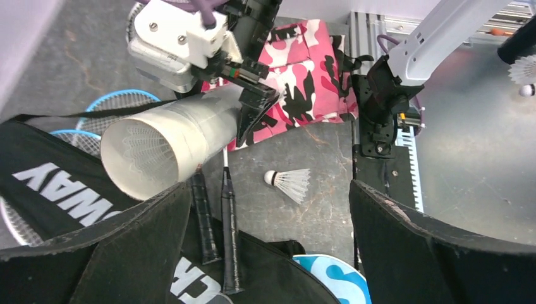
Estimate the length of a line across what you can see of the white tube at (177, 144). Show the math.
Physical span ≈ 12.9 cm
Opposite edges: (105, 169), (237, 124)
Apparent span = sqrt((237 - 105)^2 + (169 - 124)^2) = 139 px
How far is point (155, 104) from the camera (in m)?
0.552
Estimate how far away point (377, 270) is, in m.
0.109
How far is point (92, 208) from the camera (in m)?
0.433
